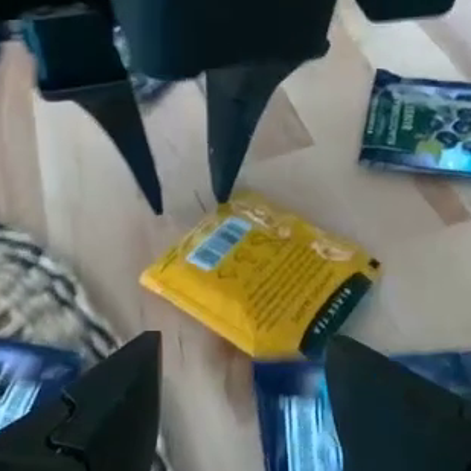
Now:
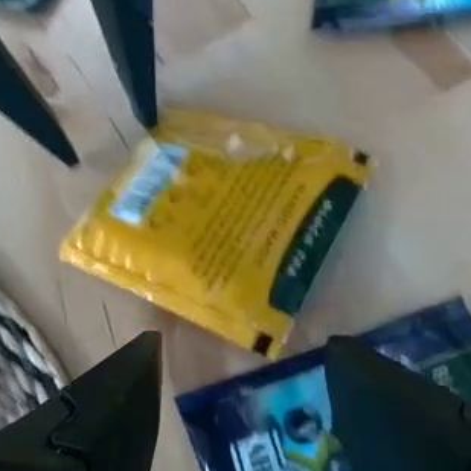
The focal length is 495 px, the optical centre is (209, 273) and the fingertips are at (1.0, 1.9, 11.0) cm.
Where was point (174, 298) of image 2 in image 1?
[232, 331]
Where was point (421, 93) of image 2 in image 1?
[429, 224]
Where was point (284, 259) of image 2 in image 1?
[312, 322]
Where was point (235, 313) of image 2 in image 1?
[275, 351]
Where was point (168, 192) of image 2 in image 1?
[234, 254]
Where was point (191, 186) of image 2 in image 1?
[251, 254]
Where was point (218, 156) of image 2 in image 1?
[274, 237]
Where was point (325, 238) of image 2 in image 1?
[343, 312]
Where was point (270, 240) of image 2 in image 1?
[304, 306]
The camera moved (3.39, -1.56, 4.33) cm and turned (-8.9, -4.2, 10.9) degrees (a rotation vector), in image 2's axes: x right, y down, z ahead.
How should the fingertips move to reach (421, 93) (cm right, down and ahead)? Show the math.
In image 1: (429, 224)
Lens distortion: small
Without the rotation = (429, 224) rotated by (8.9, 4.2, -10.9) degrees = (461, 94)
Disparity in x = 461 - 421 = 40 px
Pixels from centre = 461 - 209 = 252 px
Depth = (focal length × move right - pixels from centre × move ahead) / disparity = (495 × 3.39 - 252 × 4.33) / 40 = (1678.05 - 1091.16) / 40 = 586.89 / 40 = 14.7 cm
Right of the camera = (x - centre x) × depth / focal length = (421 - 209) × 14.7 / 495 = 6.3 cm
Down from the camera = (y - centre y) × depth / focal length = (93 - 273) × 14.7 / 495 = -5.3 cm
From the fingertips = (right, down, depth) - fingertips = (6.3, -5.3, 14.7) - (1.0, 1.9, 11.0) = (5.3, -7.2, 3.7) cm
Between the fingers? no
